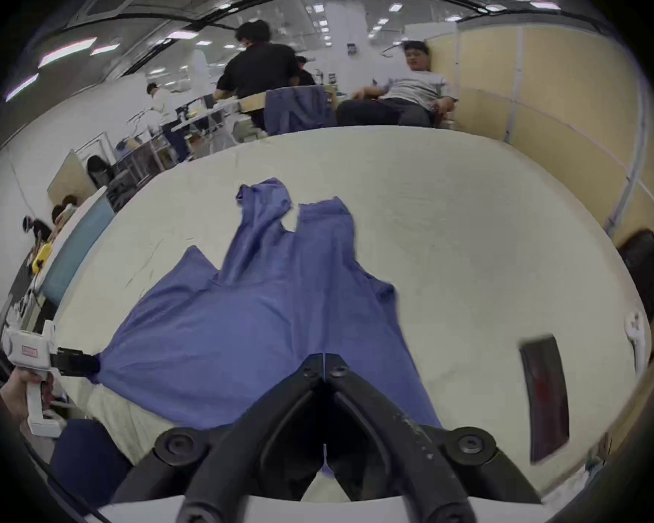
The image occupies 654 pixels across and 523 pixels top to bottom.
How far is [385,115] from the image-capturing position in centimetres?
105.3

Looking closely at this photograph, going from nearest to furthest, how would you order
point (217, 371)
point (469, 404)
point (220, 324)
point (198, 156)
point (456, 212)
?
point (469, 404) → point (217, 371) → point (220, 324) → point (456, 212) → point (198, 156)

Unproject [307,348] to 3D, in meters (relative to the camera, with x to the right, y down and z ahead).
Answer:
(-0.023, 0.102, 0.233)

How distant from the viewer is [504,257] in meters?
0.284

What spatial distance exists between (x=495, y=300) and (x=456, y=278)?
7.2cm

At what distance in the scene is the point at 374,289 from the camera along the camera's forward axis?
27.3cm

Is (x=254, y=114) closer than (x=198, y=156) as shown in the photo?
Yes

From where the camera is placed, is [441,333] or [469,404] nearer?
[469,404]

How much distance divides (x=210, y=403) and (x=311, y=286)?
20.8cm

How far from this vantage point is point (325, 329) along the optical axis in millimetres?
245

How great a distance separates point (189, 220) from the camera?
0.480m

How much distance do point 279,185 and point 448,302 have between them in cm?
45.3

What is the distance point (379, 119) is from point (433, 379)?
4.404ft

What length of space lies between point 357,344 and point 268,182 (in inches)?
18.46

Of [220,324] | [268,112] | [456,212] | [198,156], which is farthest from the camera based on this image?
[198,156]

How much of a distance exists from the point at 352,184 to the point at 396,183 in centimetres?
10.5

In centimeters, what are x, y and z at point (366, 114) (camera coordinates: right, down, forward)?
(23.6, -87.7, 104.1)

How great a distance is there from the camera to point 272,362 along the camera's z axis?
0.227 metres

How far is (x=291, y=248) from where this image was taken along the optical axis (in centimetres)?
33.8

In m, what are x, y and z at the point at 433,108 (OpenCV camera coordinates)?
(0.636, -0.927, 0.938)

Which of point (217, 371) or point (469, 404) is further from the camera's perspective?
point (217, 371)

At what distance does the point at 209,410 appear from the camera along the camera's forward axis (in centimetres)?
18.9

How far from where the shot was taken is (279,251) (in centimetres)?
34.4
